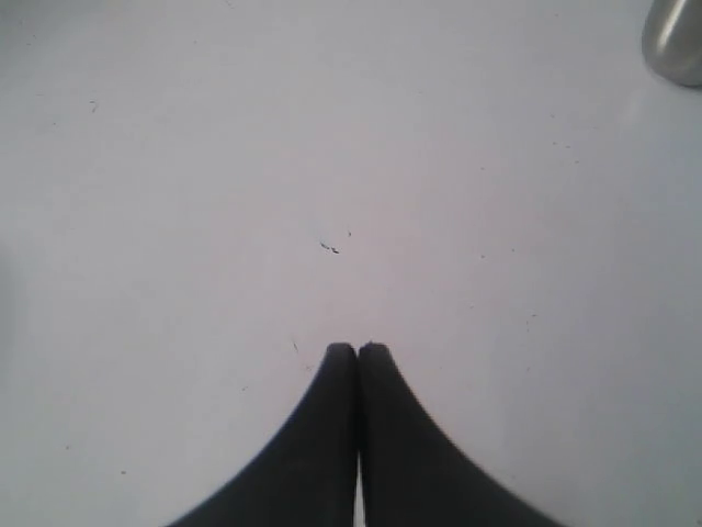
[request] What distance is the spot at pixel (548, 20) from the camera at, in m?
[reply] 0.468 m
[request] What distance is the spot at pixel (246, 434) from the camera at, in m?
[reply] 0.280 m
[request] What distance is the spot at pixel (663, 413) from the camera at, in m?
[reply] 0.266 m
